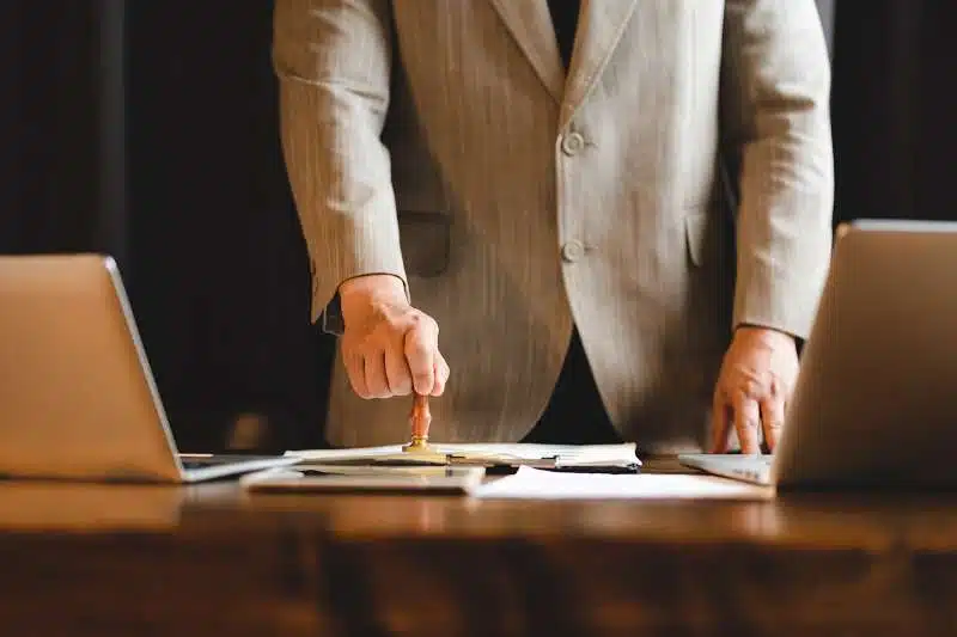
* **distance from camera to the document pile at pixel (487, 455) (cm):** 154.0
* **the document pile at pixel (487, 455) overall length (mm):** 310
